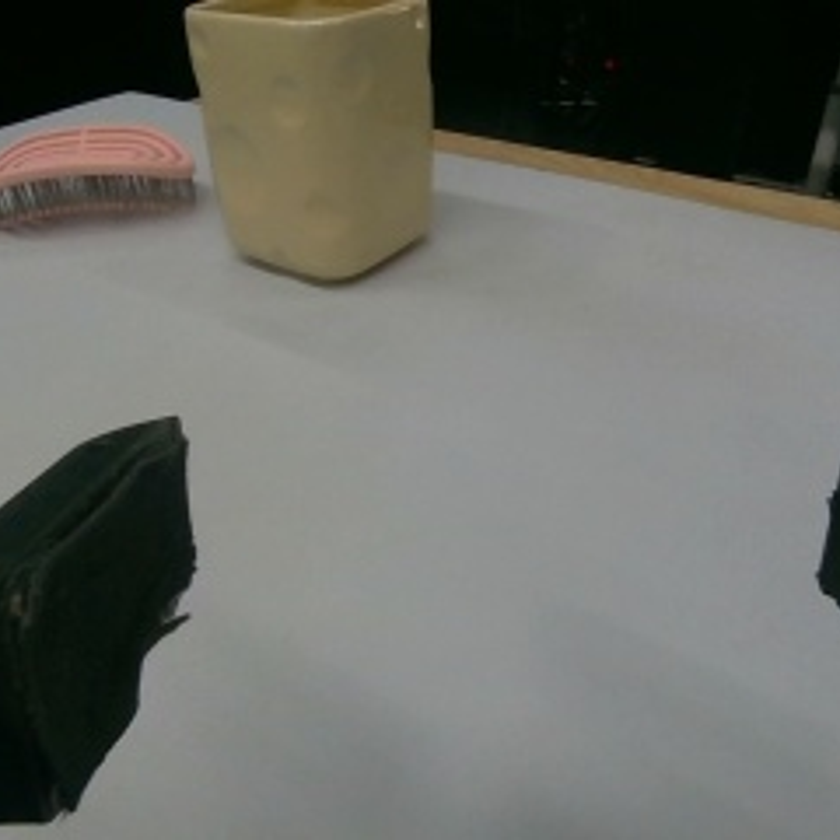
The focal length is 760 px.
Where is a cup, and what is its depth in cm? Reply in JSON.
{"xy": [309, 64], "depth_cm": 28.5}
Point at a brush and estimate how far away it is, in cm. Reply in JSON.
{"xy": [92, 166], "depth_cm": 40.2}
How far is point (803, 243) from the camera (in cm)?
37.2
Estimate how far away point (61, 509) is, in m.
0.069
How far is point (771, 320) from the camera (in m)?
0.313
